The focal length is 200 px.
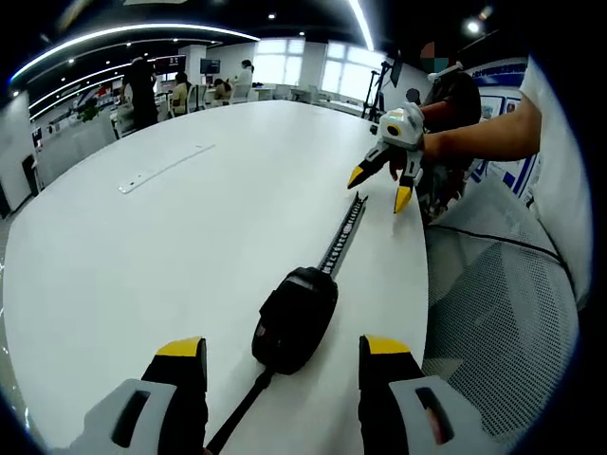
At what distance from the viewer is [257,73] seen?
4.47 meters

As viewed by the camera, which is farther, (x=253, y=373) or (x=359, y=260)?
(x=359, y=260)

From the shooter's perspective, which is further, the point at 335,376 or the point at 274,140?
the point at 274,140

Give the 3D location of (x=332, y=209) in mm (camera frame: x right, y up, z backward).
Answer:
(71, 54, -350)

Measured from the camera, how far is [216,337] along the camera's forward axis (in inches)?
6.83

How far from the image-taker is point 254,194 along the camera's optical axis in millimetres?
348

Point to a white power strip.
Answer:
[163,168]

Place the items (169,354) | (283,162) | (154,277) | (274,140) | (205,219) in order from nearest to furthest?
1. (169,354)
2. (154,277)
3. (205,219)
4. (283,162)
5. (274,140)

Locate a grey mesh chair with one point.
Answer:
(503,314)

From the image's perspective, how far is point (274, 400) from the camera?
139mm

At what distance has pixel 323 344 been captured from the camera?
18.5 centimetres

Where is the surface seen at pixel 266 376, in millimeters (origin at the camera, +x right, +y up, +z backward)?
(-25, -126, -152)

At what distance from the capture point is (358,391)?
0.15 meters

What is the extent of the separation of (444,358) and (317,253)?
230 millimetres

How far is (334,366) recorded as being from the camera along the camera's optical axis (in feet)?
0.55

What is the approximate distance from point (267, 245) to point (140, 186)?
1.073ft

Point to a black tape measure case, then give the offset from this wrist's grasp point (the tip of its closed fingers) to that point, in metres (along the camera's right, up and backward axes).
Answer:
(295,318), offset (-0.002, 0.009, -0.006)

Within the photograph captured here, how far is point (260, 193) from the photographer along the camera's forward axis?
1.157 feet

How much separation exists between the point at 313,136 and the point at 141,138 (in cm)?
70.2

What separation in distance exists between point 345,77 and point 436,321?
6.16m
